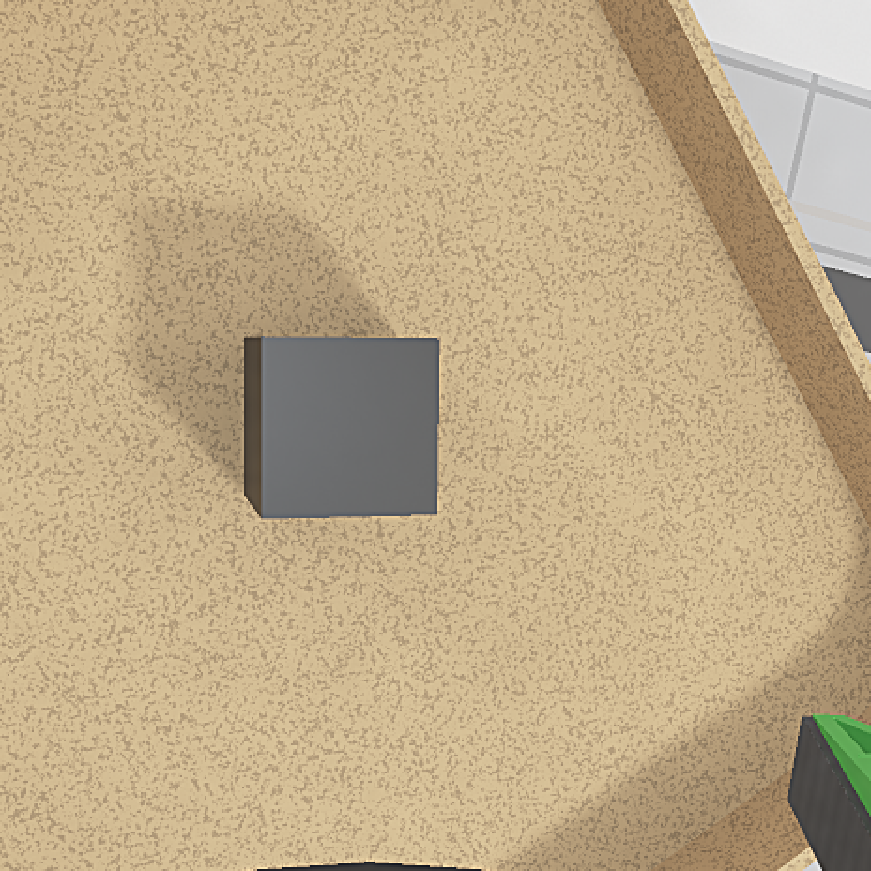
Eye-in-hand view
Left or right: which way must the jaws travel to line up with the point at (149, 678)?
left

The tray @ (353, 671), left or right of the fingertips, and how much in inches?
0.2 in to the left

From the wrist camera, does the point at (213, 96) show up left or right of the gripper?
left

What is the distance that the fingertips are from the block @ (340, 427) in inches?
approximately 4.5 in

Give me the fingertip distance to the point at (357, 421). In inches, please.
approximately 4.6 in

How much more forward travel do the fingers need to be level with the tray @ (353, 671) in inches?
approximately 5.2 in

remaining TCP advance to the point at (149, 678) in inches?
approximately 4.8 in

